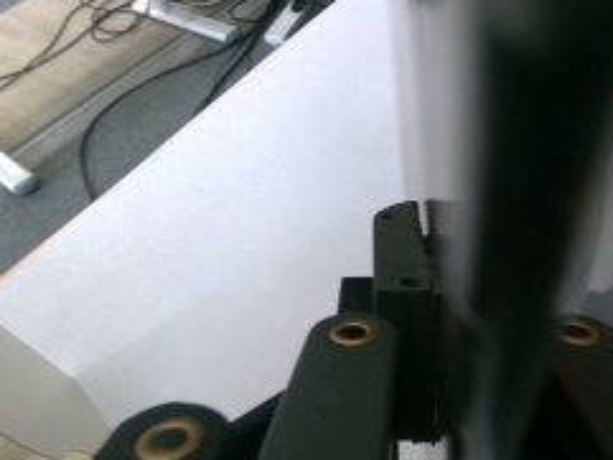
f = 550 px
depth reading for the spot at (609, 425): 54 millimetres
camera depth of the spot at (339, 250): 362 millimetres
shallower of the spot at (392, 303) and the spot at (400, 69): the spot at (392, 303)
